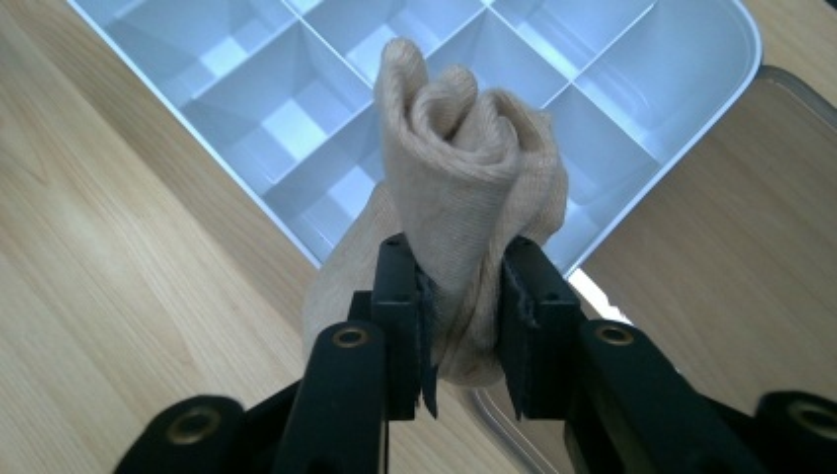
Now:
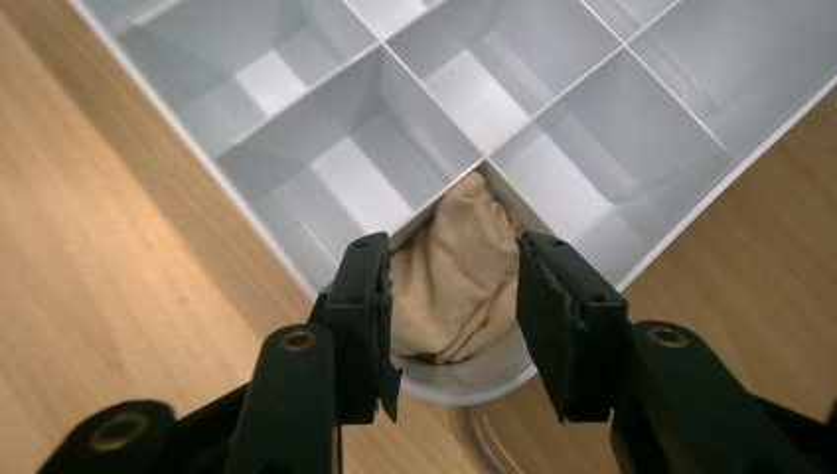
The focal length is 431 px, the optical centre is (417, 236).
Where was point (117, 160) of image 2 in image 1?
[174, 199]
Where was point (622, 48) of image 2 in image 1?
[570, 84]
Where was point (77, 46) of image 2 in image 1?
[136, 109]
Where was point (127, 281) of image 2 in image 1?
[190, 295]
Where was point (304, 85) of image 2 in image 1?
[319, 127]
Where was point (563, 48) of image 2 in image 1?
[527, 83]
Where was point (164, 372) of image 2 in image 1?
[226, 365]
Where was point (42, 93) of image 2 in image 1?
[111, 149]
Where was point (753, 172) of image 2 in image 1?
[696, 170]
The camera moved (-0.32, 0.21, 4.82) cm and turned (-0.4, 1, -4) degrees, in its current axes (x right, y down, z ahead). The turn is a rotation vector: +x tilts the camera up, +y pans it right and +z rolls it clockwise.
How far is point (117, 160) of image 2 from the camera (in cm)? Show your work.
Match in image 1: (174, 199)
Lens distortion: small
Without the rotation = (174, 199) rotated by (0.4, -1, 4) degrees = (167, 178)
Shift in x = 167 - 117 = 50 px
Pixels from centre = 167 - 417 = -250 px
Depth = (focal length * move right - pixels from centre * move ahead) / shift = (431 * (-0.32) - (-250) * 4.82) / 50 = (-137.92 - (-1205)) / 50 = 1067.08 / 50 = 21.3 cm
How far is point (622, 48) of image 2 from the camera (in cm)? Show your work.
Match in image 1: (570, 84)
Lens distortion: small
Without the rotation = (570, 84) rotated by (0.4, -1, 4) degrees = (572, 92)
Shift in x = 572 - 622 = -50 px
Pixels from centre = 572 - 417 = 155 px
Depth = (focal length * move right - pixels from centre * move ahead) / shift = (431 * (-0.32) - 155 * 4.82) / (-50) = (-137.92 - 747.1) / (-50) = -885.02 / (-50) = 17.7 cm
